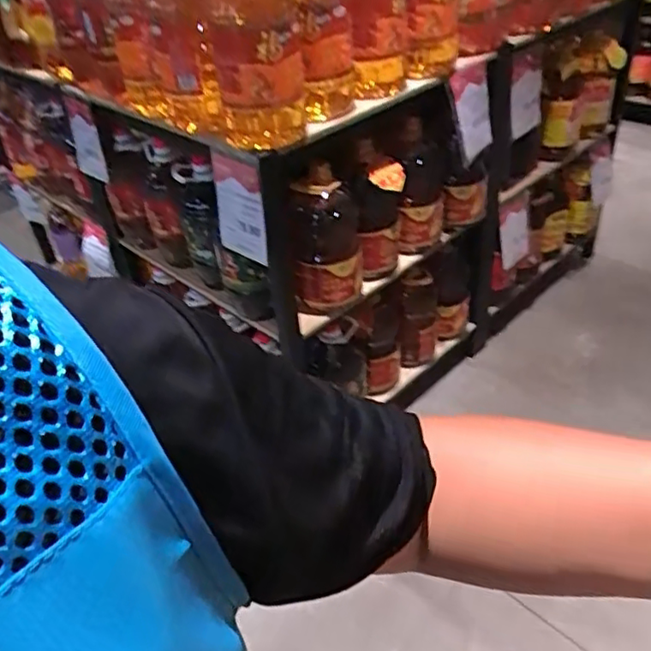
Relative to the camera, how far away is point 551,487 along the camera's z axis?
30.9cm

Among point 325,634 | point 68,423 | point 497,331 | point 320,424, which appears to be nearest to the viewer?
point 68,423

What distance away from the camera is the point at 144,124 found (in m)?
1.528

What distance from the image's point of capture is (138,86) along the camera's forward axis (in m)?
1.308

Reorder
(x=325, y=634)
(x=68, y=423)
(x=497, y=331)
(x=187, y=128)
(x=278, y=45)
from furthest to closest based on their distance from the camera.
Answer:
1. (x=497, y=331)
2. (x=325, y=634)
3. (x=187, y=128)
4. (x=278, y=45)
5. (x=68, y=423)

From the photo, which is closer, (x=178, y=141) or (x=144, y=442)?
(x=144, y=442)

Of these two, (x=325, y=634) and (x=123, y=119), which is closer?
(x=325, y=634)

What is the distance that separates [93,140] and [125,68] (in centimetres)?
41.0

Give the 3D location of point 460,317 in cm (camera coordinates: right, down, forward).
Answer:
(42.7, -2.6, 196.5)

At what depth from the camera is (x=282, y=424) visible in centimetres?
26.0

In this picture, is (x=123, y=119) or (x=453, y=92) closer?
(x=453, y=92)

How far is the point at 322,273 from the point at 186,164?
0.410 metres

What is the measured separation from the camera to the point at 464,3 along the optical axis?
1.467m

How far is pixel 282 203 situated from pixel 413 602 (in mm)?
946

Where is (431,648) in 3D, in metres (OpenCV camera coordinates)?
(0.232, 0.709, 1.364)

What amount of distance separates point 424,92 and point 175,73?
0.597 meters

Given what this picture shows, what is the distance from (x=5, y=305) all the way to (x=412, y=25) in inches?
51.14

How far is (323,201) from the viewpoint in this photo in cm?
135.6

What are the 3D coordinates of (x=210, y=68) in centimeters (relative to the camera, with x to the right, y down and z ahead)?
(-21.2, -47.3, 114.0)

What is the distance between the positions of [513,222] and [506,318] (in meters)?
0.574

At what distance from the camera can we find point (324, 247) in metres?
1.396

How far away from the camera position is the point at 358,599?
4.680 ft

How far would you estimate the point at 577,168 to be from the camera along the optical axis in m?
2.383
